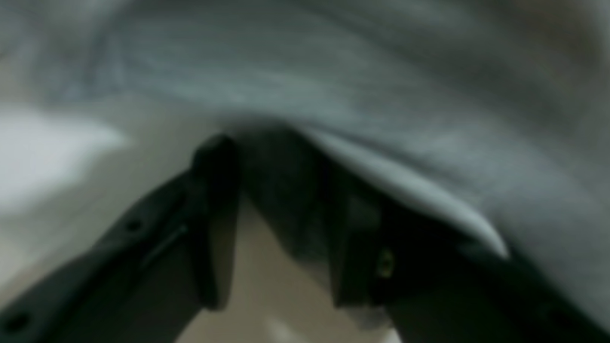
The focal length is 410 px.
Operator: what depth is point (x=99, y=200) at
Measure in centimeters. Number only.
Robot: 10.2
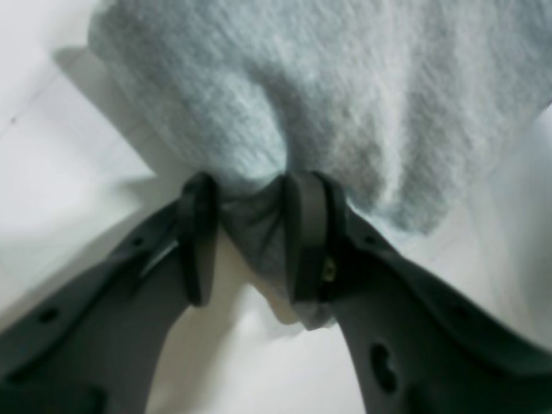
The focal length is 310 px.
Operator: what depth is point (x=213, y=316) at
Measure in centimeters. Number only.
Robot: 11.9
